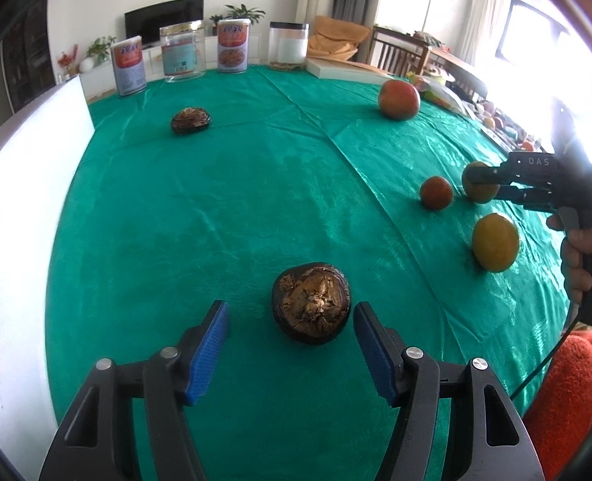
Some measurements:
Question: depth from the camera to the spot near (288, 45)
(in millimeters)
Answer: 367 mm

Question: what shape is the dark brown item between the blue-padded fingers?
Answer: Roughly round

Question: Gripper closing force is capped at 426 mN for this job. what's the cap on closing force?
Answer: The closing force is capped at 426 mN.

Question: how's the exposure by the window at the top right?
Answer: Overexposed, washed out

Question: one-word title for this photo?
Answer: Gripping

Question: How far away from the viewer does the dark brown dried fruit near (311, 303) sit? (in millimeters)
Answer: 103 mm

